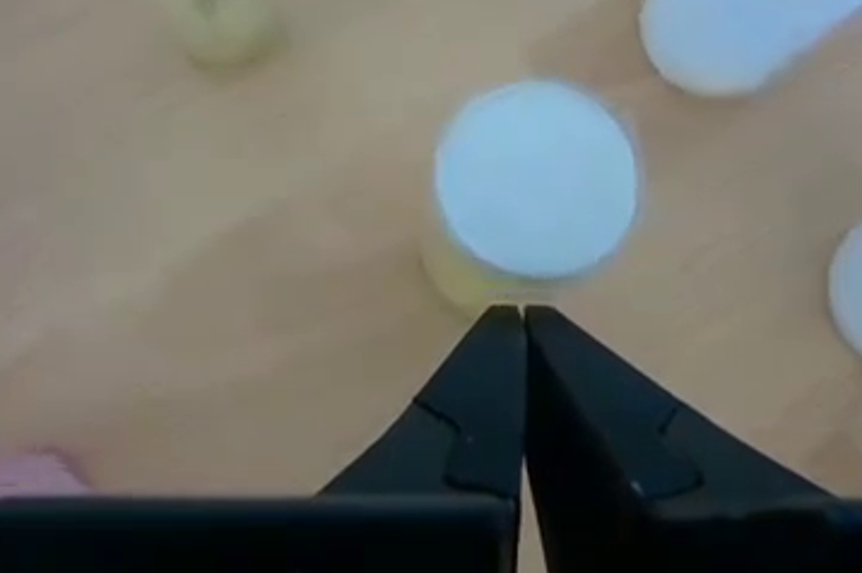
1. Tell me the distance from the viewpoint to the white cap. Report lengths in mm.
100 mm
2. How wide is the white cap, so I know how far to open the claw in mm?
27 mm
